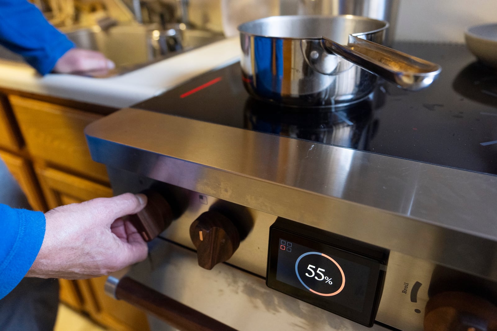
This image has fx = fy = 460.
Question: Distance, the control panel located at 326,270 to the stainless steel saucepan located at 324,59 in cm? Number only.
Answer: 26.3

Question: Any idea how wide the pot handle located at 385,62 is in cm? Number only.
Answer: 3.1

